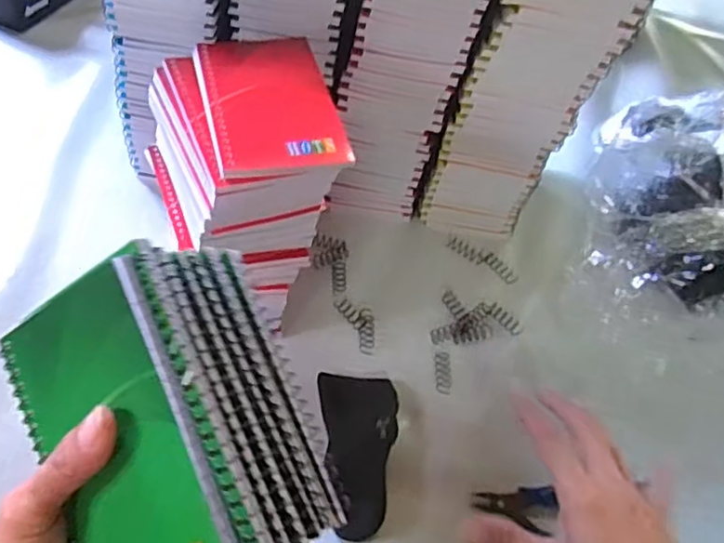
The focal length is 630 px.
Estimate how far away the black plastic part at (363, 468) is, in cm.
46.7
